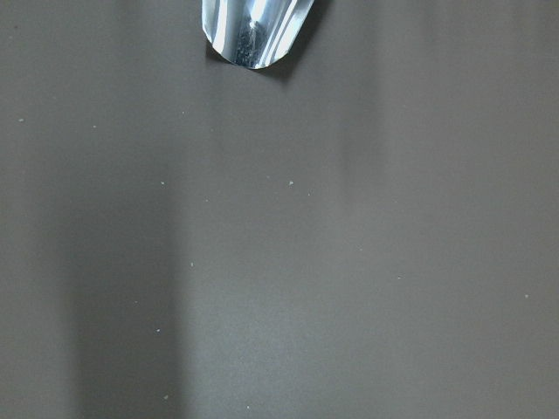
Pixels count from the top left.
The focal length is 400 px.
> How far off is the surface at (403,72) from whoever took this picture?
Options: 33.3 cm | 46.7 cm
33.3 cm
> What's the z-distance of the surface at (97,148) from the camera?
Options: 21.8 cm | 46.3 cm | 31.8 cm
31.8 cm
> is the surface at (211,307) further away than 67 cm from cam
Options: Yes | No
No
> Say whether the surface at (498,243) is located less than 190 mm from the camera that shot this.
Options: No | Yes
No
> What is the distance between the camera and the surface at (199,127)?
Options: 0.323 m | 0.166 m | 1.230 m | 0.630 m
0.323 m
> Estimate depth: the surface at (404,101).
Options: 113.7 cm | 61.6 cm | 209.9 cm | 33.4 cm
33.4 cm
